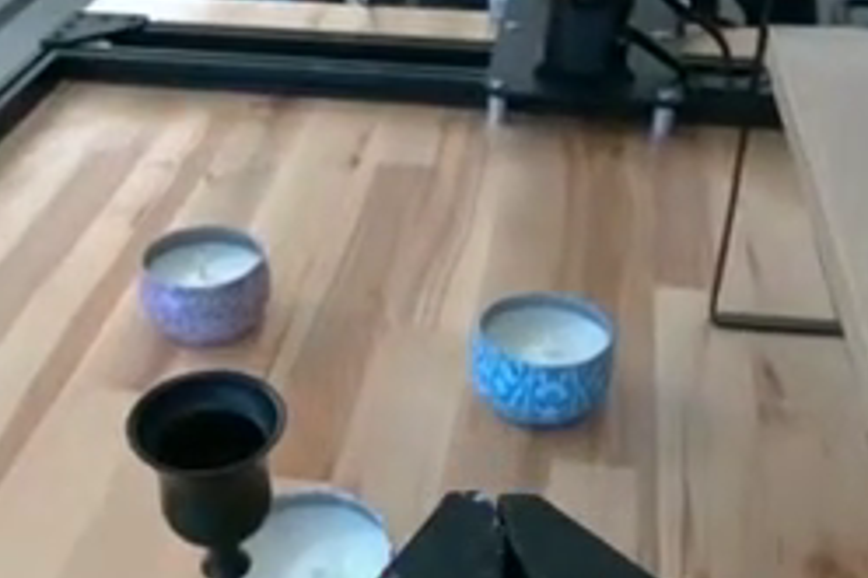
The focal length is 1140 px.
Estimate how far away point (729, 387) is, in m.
0.526
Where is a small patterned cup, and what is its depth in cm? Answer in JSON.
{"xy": [540, 331], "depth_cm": 51.6}
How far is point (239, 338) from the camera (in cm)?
55.7
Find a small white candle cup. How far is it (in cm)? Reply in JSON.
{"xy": [316, 551], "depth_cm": 40.4}
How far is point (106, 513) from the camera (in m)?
0.462
